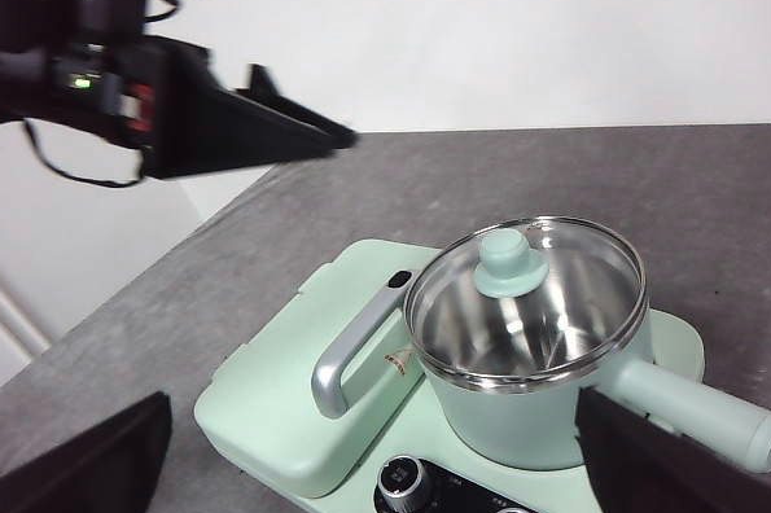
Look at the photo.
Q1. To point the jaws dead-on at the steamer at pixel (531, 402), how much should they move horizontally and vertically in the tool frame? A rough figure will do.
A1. Right: 0.09 m, then down: 0.13 m.

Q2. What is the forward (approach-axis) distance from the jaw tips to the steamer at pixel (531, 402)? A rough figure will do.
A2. About 0.19 m.

